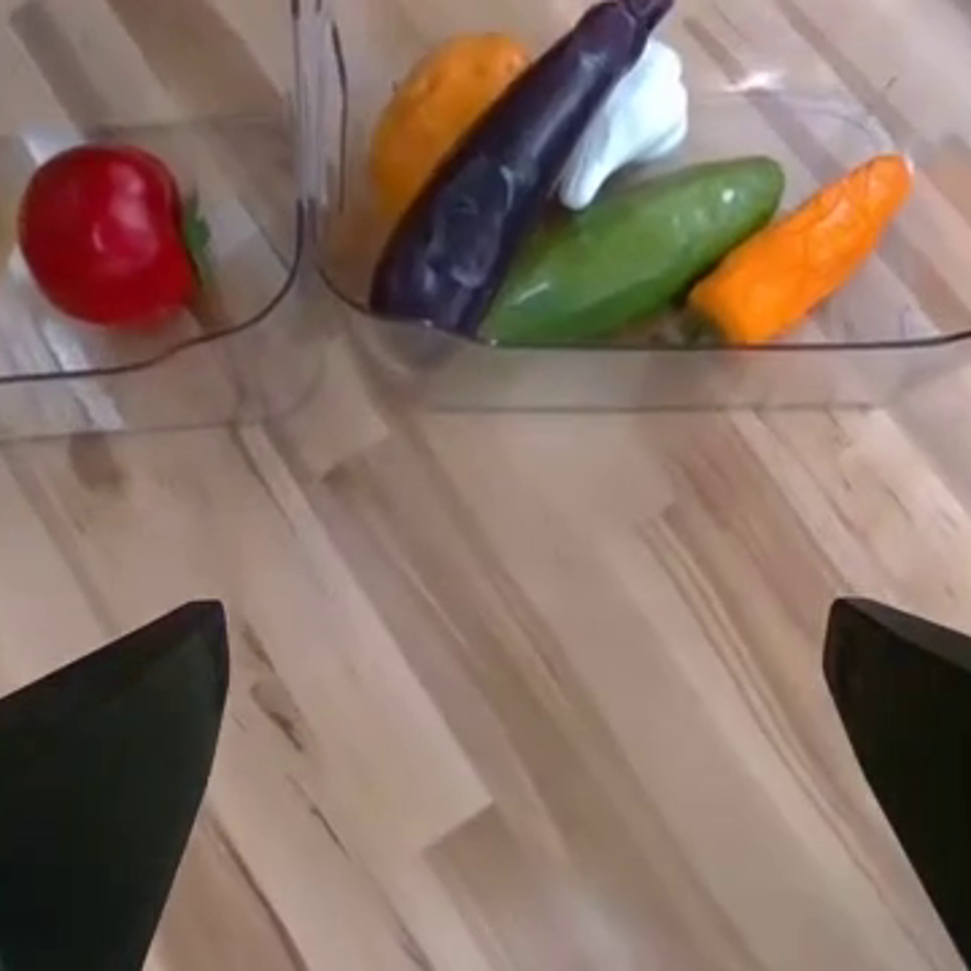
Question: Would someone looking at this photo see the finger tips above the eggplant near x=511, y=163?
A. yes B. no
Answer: B.

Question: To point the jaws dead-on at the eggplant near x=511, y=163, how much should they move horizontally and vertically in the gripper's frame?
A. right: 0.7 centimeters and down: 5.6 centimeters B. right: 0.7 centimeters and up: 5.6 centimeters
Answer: B.

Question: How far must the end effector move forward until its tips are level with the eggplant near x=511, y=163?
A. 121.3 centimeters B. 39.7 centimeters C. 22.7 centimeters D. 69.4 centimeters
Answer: C.

